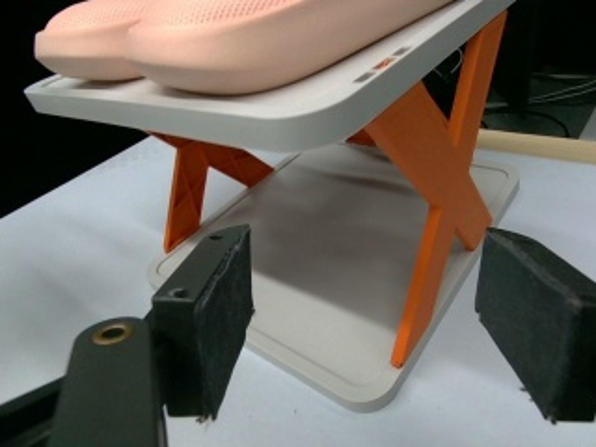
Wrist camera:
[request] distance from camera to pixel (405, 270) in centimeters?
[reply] 28.8 centimetres
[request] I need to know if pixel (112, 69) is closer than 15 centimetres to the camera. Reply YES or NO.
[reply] NO
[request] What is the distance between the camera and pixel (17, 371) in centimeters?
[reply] 31.7 centimetres
